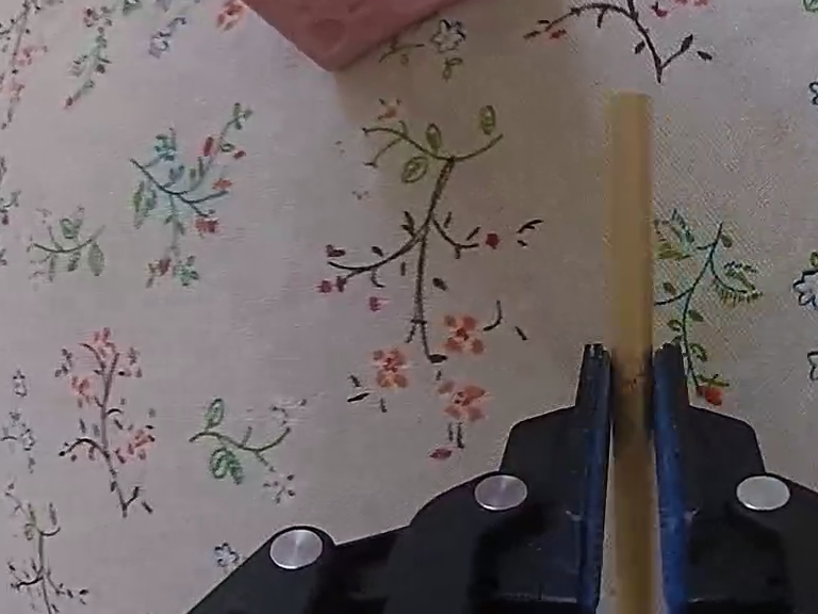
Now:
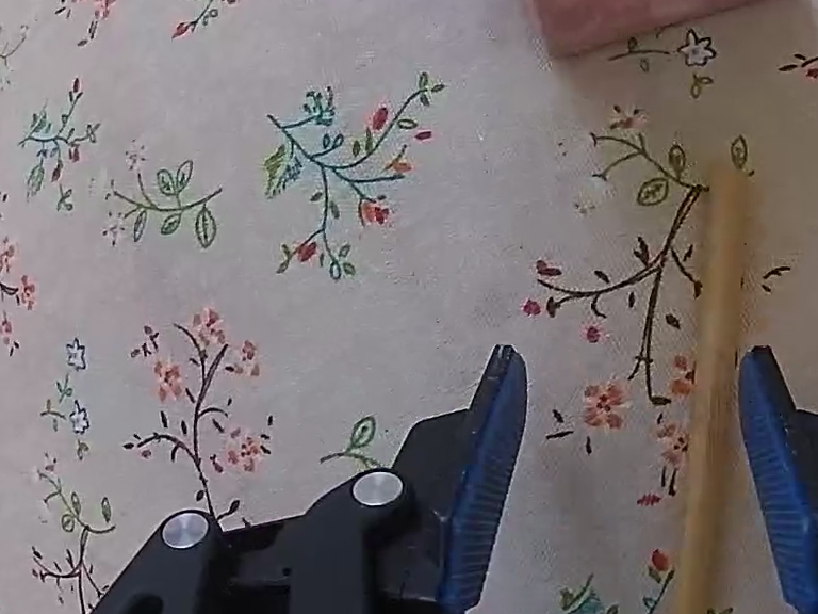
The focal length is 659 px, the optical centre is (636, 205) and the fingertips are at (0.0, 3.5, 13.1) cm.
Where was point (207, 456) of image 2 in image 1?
[113, 451]
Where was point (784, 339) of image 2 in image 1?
[543, 290]
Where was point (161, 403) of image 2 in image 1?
[79, 412]
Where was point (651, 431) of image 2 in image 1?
[433, 387]
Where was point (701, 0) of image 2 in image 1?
out of view
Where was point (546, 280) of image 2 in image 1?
[334, 261]
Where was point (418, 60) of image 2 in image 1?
[233, 93]
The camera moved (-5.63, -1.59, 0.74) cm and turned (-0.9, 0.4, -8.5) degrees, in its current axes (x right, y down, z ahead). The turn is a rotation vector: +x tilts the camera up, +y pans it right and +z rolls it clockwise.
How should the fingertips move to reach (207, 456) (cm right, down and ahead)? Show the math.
Match in image 1: (113, 451)
Lens distortion: too large to triangulate
Depth by eye ≈ 13.0 cm
Right of the camera ≈ -10.7 cm
Down from the camera ≈ 6.3 cm
From the fingertips = (right, down, depth) − fingertips = (-10.7, 6.3, 13.0) − (0.0, 3.5, 13.1) = (-10.7, 2.8, -0.1) cm
Would the fingertips close on that exact spot? no
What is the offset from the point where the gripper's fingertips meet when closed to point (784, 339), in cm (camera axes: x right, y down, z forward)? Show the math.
Match in image 1: (543, 290)
Lens distortion: small
Corrected for the turn = (543, 290) rotated by (0.9, -0.4, 8.5) degrees = (528, 265)
Disparity in x = 528 − 784 = -256 px
Pixels from centre = 528 − 636 = -108 px
Depth = (focal length × move right − pixels from centre × move ahead) ÷ disparity = (659 × (-5.63) − (-108) × 0.74) ÷ (-256) = (-3710.17 − (-79.92)) ÷ (-256) = -3630.25 ÷ (-256) = 14.2 cm
Right of the camera ≈ 3.3 cm
Down from the camera ≈ 3.0 cm
From the fingertips = (right, down, depth) − fingertips = (3.3, 3.0, 14.2) − (0.0, 3.5, 13.1) = (3.3, -0.5, 1.1) cm
Would the fingertips close on that exact spot? maybe
